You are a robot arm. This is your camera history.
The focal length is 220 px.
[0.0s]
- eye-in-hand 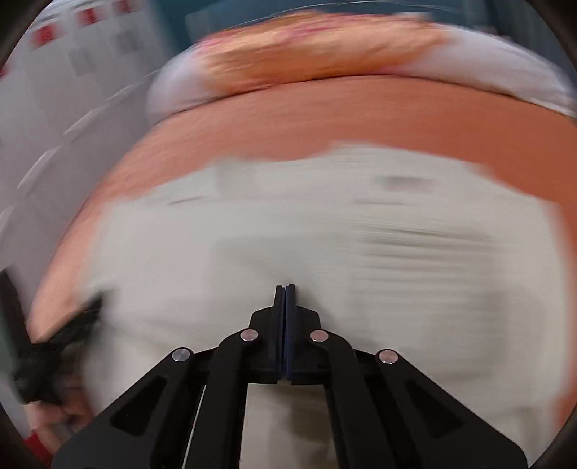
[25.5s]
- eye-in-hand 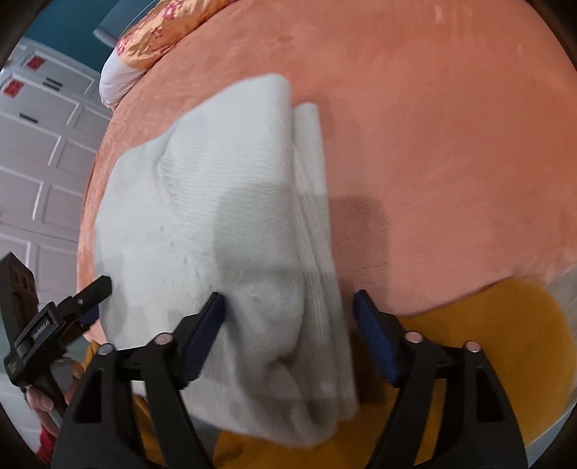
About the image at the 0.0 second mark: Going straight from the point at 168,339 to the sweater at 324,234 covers 0.134 m.
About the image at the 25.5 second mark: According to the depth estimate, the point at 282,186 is 0.114 m from the camera.
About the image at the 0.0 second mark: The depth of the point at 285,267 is 0.143 m.
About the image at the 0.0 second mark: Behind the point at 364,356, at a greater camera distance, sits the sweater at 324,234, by 0.081 m.
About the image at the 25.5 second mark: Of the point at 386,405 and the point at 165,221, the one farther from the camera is the point at 165,221.
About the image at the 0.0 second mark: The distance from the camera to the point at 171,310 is 0.142 m.
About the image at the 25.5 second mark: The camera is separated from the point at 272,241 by 0.106 m.
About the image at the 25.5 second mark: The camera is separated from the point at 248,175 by 0.114 m.
